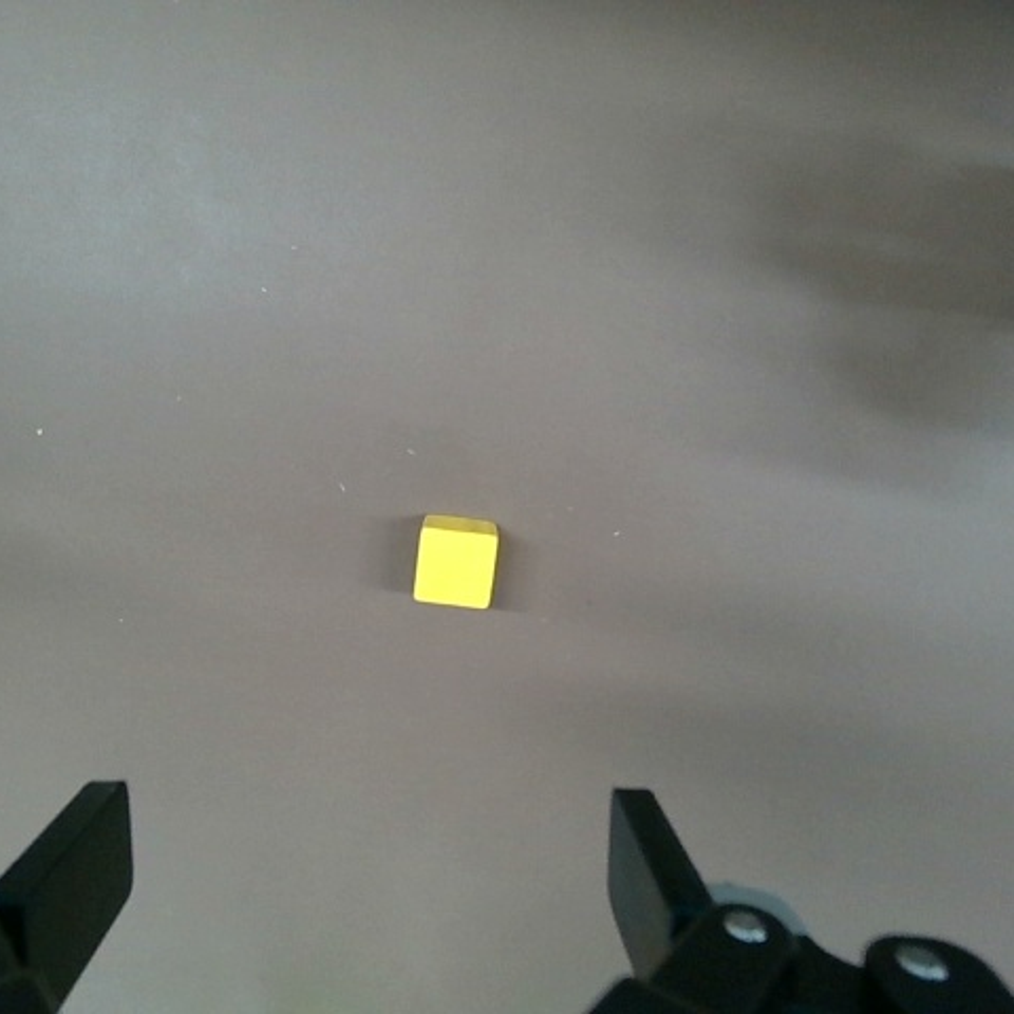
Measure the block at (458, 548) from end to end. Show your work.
Real span ≈ 5.9 cm
Endpoints: (451, 605), (462, 517)
Apparent span = √((462 − 451)² + (605 − 517)²) = 89 px
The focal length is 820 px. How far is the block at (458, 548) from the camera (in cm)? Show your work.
Distance from the camera = focal length × real span / apparent span = 820 × 5.9 / 89 = 54.4 cm
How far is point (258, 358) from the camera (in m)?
0.557
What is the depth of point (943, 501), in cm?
54.8
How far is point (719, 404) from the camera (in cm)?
54.5
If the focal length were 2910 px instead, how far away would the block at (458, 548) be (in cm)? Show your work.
Distance from the camera = focal length × real span / apparent span = 2910 × 5.9 / 89 = 192.9 cm
